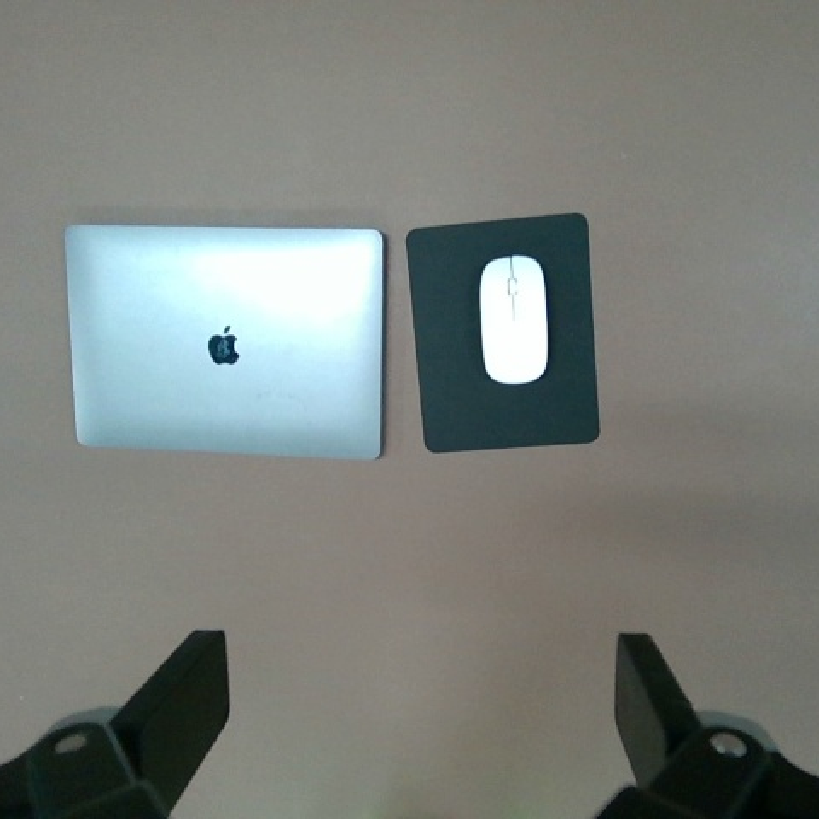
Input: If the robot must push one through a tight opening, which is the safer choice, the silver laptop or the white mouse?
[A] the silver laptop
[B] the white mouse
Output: B
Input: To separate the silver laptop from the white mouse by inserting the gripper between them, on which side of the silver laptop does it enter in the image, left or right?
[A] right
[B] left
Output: A
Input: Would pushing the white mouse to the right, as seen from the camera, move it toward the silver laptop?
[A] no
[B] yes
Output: A
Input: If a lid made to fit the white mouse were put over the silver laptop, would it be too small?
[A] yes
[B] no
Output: A
